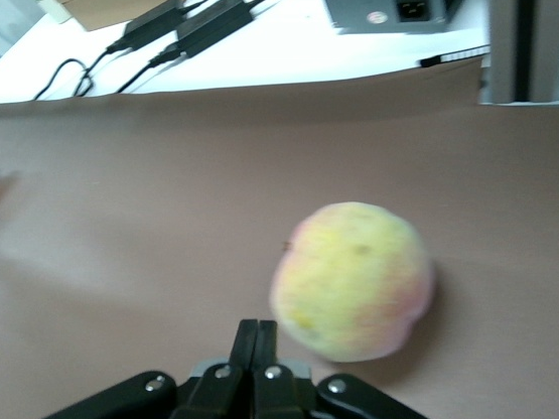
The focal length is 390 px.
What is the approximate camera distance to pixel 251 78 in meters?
0.436

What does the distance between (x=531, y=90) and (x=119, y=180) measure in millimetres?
382

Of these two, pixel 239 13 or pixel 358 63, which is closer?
pixel 358 63

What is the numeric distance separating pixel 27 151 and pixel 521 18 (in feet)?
2.036

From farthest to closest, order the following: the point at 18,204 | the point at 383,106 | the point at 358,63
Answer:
1. the point at 18,204
2. the point at 358,63
3. the point at 383,106

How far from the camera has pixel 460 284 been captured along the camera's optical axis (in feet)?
0.709

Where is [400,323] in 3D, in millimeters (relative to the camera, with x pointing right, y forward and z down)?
(55, 176, 52)

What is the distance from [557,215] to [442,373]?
4.33 inches

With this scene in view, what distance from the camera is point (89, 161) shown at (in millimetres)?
474

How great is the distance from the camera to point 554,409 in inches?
6.73

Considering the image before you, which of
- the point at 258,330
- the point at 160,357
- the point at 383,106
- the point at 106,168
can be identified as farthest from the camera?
the point at 106,168

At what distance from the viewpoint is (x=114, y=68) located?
2.050ft

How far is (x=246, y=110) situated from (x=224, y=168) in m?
0.076

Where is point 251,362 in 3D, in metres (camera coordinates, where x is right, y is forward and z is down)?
(-0.009, 0.128, 0.050)

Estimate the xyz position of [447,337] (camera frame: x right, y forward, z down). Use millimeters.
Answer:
(89, 204, 68)

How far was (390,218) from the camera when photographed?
188mm

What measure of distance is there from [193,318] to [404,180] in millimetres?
177

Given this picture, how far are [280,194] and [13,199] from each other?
39.3 centimetres

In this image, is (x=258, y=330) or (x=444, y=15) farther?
(x=444, y=15)

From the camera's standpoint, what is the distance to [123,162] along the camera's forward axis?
439 mm

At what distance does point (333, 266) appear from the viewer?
0.174 metres

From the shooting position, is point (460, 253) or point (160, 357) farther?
point (160, 357)

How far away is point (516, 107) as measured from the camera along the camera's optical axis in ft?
0.861
